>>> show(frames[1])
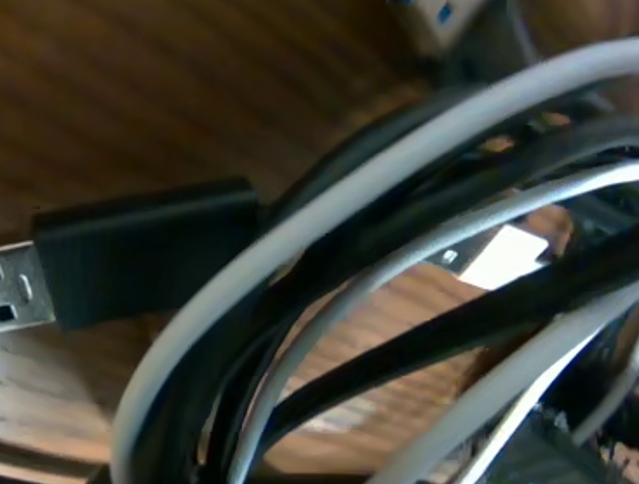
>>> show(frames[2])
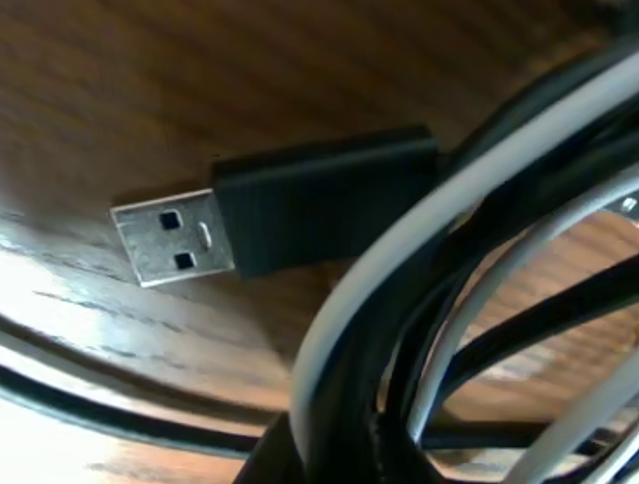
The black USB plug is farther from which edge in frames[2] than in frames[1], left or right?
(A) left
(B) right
(A)
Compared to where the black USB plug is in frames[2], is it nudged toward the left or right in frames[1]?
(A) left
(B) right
(A)
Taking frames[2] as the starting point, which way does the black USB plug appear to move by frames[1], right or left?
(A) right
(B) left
(B)
